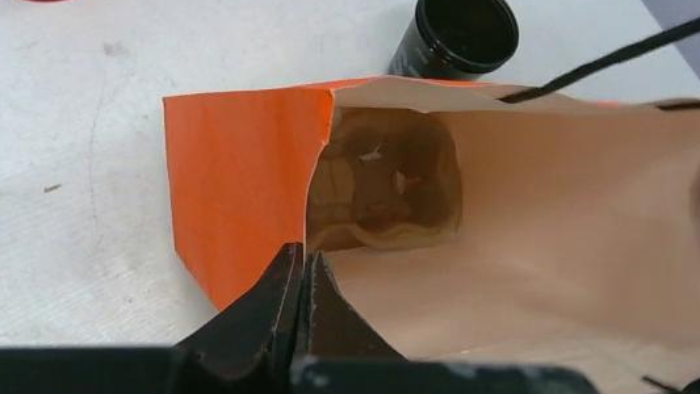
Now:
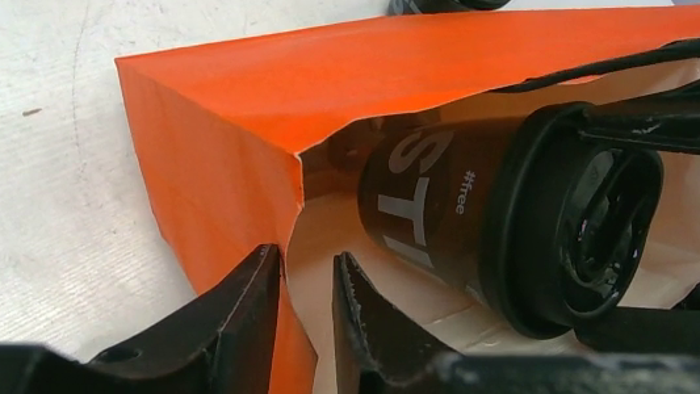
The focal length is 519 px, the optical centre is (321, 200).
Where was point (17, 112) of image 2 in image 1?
[39, 189]
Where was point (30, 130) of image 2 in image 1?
[51, 206]
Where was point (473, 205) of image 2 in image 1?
moved
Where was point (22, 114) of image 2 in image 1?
[44, 191]
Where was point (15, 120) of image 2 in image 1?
[36, 196]
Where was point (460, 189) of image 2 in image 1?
moved
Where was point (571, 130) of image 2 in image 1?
moved
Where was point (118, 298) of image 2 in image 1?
hidden
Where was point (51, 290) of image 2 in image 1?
hidden
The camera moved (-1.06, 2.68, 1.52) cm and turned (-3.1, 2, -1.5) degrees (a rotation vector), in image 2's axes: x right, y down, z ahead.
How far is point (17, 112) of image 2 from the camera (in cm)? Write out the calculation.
In image 1: (39, 189)
Lens distortion: small
Without the rotation = (39, 189) rotated by (3.1, -2, 1.5) degrees = (15, 153)
Shift in y = 153 - 112 = 41 px
Pixels from centre = 153 - 200 = -47 px
Depth = (focal length × move down - pixels from centre × move ahead) / shift = (519 × 2.68 - (-47) × 1.52) / 41 = (1390.92 - (-71.44)) / 41 = 1462.36 / 41 = 35.7 cm
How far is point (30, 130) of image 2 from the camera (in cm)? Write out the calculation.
In image 1: (51, 206)
Lens distortion: small
Without the rotation = (51, 206) rotated by (3.1, -2, 1.5) degrees = (27, 170)
Shift in y = 170 - 130 = 40 px
Pixels from centre = 170 - 200 = -30 px
Depth = (focal length × move down - pixels from centre × move ahead) / shift = (519 × 2.68 - (-30) × 1.52) / 40 = (1390.92 - (-45.6)) / 40 = 1436.52 / 40 = 35.9 cm
